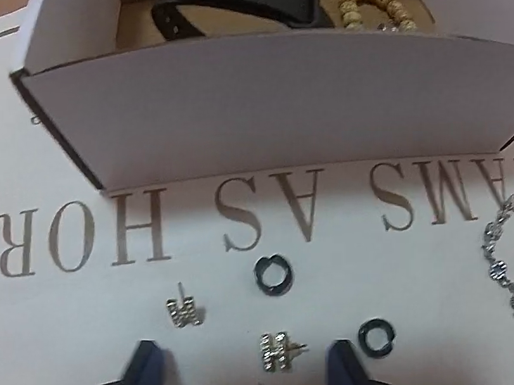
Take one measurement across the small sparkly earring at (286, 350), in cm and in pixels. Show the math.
Physical size ~ 1.4 cm
Edges: (261, 353), (303, 349)
Apparent size = sqrt((303 - 261)**2 + (353 - 349)**2) = 42 px
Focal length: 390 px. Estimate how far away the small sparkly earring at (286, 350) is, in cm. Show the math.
Distance from the camera = focal length * physical size / apparent size = 390 * 1.4 / 42 = 13.0 cm
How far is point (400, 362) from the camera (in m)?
0.126
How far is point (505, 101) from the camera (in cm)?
10.9
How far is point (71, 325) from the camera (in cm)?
13.2
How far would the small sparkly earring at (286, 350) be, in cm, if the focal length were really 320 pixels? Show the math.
Distance from the camera = focal length * physical size / apparent size = 320 * 1.4 / 42 = 10.7 cm
